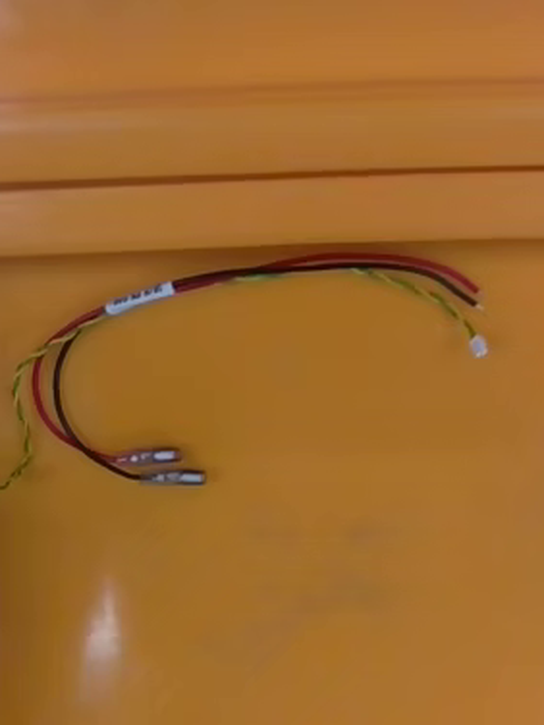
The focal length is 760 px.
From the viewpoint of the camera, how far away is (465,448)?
0.26 m

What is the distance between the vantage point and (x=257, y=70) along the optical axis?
0.23 metres

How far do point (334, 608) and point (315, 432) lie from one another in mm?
73

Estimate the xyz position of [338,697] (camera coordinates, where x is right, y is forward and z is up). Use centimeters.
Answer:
(2.7, 29.9, -13.4)

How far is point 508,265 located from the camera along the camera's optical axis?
0.790ft

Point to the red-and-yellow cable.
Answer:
(288, 268)

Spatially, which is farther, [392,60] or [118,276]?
[118,276]

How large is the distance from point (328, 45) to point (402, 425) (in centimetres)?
12.3

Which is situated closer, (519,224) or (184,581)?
(519,224)

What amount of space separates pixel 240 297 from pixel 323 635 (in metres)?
0.14

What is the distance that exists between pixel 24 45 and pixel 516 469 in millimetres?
209

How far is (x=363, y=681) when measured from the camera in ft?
0.97

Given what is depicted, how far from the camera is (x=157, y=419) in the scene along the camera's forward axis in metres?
0.27

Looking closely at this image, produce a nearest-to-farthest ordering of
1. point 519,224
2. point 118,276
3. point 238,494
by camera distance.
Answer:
point 519,224
point 118,276
point 238,494

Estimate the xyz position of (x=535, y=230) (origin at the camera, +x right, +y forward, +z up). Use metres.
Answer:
(0.061, 0.175, 0.031)

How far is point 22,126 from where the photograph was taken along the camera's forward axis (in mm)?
177

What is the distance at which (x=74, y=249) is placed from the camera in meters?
0.18

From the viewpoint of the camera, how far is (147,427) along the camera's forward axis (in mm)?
268
